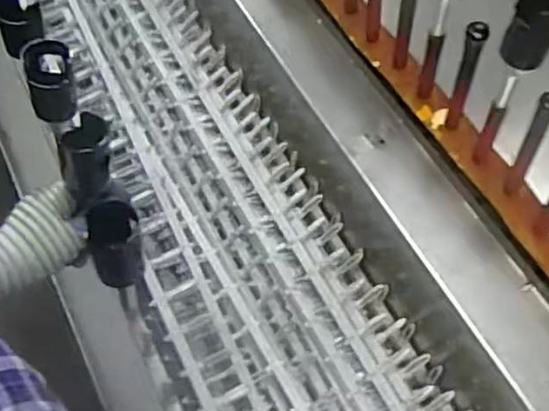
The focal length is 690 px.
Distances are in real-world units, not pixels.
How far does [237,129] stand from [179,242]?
178 mm

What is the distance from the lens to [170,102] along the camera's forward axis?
956mm

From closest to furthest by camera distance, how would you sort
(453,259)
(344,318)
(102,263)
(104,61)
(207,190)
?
1. (102,263)
2. (453,259)
3. (344,318)
4. (207,190)
5. (104,61)

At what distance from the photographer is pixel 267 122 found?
91.3 centimetres

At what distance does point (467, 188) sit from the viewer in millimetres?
723

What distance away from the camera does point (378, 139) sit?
0.769 m

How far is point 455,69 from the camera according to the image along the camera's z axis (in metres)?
0.736

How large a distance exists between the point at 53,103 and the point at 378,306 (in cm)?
41.5

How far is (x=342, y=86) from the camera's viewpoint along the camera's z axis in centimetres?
81.9

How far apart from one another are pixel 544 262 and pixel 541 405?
13.8 centimetres

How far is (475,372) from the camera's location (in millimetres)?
731

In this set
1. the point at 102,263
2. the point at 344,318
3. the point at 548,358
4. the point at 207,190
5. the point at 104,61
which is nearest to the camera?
the point at 102,263

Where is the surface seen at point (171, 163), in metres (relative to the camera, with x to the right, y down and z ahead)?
(-0.138, -0.056, 0.925)

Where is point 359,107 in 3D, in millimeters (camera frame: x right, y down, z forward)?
(100, -115, 799)

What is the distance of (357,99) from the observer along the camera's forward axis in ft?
2.636

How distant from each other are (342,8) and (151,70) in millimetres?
296

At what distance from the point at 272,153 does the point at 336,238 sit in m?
0.146

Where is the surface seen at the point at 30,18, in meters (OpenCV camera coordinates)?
(-0.222, -0.170, 0.632)

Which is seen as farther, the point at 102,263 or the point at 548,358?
the point at 548,358

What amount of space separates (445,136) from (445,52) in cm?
9.1

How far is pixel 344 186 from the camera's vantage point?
84.2cm

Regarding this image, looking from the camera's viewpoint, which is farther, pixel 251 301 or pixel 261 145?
pixel 261 145

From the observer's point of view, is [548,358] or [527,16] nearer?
[527,16]
